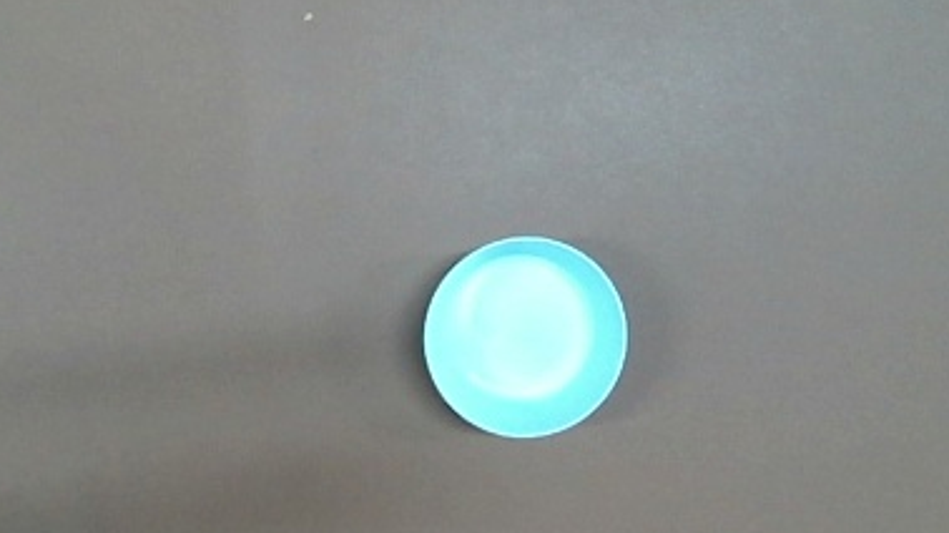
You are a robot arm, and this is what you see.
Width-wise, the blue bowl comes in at 12.3 cm.
